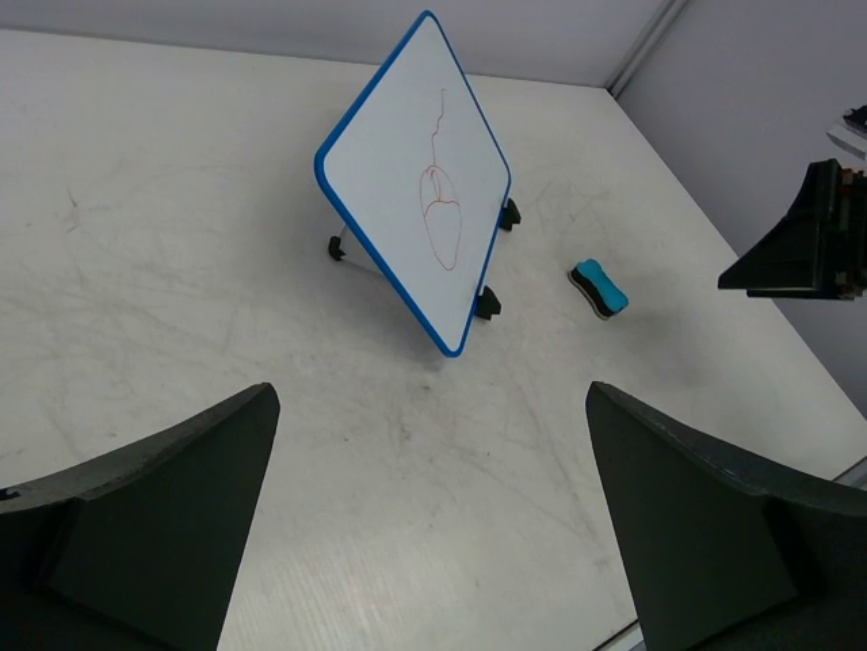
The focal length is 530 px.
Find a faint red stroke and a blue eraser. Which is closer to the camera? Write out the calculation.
Faint red stroke: at (435, 175), depth ≈ 48.9 cm
Blue eraser: at (588, 277), depth ≈ 60.9 cm
Compare the depths: 48.9 < 60.9
Closer: faint red stroke
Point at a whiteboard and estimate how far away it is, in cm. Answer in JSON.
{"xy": [411, 166], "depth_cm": 45.5}
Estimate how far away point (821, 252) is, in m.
0.42
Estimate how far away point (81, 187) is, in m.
0.45
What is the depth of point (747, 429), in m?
0.61
